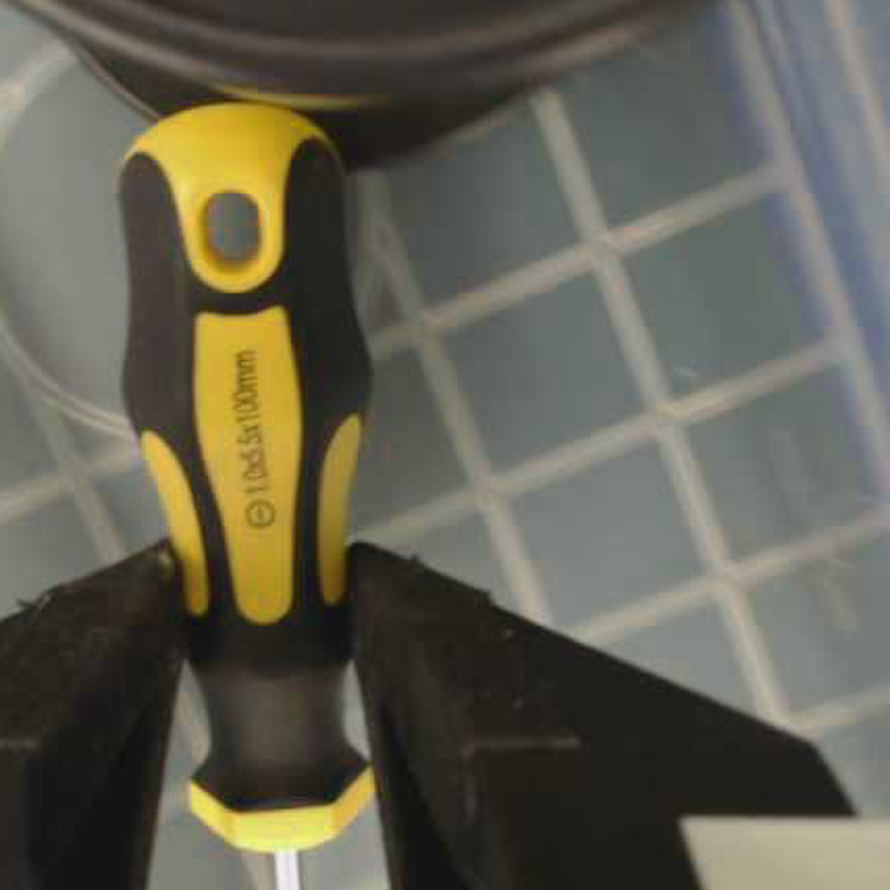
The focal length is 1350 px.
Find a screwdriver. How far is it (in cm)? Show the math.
Pixel: (246, 358)
Edges: (243, 104), (251, 849)
Apparent size = sqrt((251 - 243)^2 + (849 - 104)^2) = 745 px
Real size ≈ 7.9 cm
Depth = focal length * real size / apparent size = 1350 * 7.9 / 745 = 14.3 cm
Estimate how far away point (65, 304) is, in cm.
18.5
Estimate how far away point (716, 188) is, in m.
0.177
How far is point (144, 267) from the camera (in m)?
0.131
